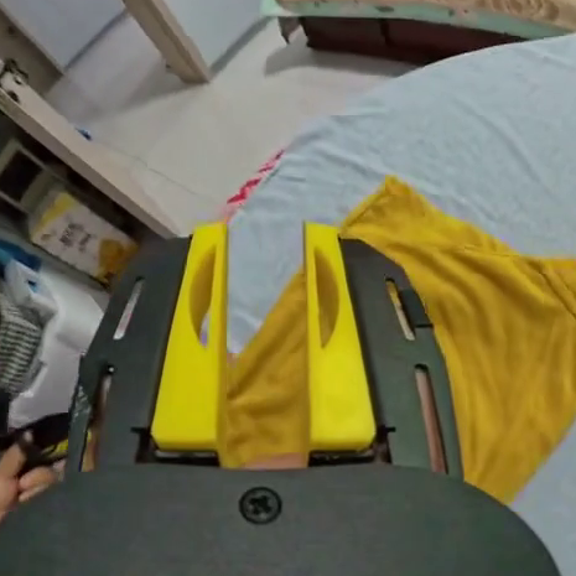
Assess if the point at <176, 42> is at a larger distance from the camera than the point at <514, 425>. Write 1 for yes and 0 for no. 1
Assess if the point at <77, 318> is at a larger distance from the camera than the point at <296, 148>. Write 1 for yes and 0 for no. 1
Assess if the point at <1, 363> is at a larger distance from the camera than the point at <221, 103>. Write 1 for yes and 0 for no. 0
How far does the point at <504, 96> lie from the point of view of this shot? around 42.6 cm
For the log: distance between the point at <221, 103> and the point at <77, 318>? around 195.8 cm
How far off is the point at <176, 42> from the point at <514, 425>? around 316.1 cm
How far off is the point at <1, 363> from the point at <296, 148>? around 149.2 cm
